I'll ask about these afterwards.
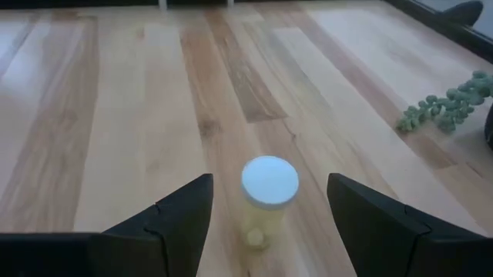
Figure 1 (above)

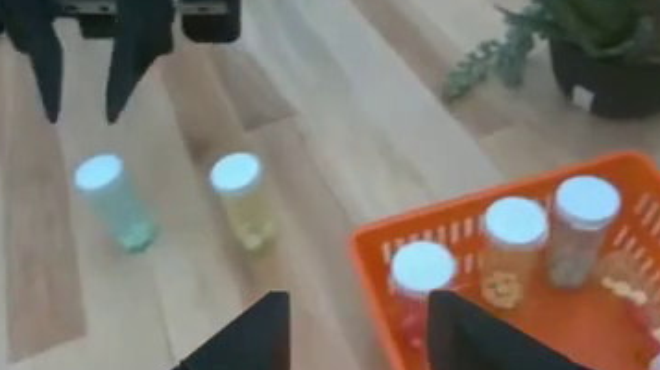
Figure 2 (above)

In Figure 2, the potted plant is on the right.
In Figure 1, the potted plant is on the right.
